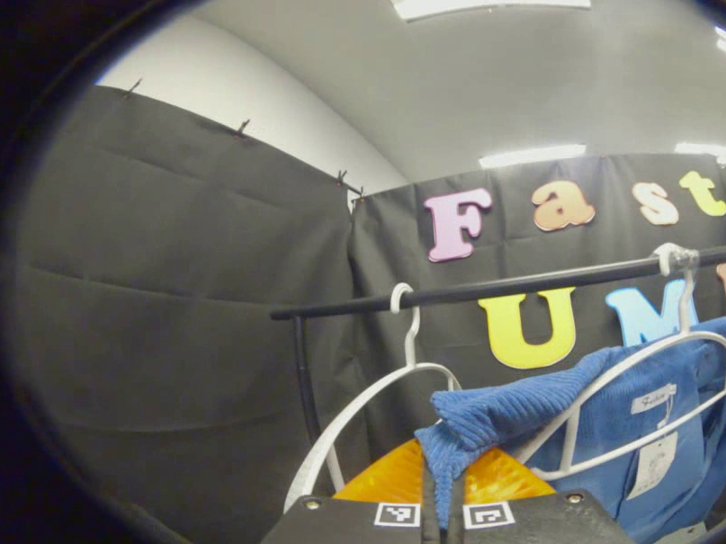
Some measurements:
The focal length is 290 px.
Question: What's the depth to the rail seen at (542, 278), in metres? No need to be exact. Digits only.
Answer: 0.22

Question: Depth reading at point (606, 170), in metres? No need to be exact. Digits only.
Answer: 0.79

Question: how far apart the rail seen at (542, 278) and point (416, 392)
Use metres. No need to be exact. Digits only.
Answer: 0.81

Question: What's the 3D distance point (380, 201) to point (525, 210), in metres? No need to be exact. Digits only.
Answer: 0.69

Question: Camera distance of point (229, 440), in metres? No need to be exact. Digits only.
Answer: 0.66

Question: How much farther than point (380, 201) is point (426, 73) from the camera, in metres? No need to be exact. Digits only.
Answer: 0.29

